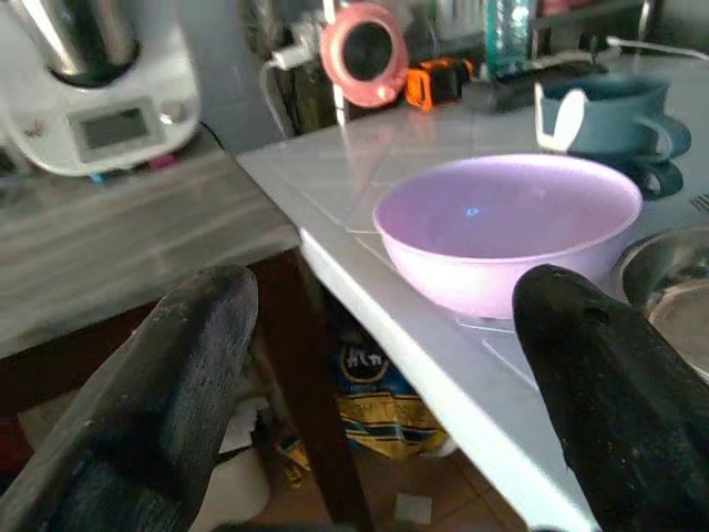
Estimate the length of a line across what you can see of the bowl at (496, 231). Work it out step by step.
Physical span ≈ 13.4 cm
Endpoints: (401, 273), (624, 176)
Apparent span = √((624 - 401)² + (273 - 176)²) = 243 px
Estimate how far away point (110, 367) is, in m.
0.06
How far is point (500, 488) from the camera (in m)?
0.20
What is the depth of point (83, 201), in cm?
60.2
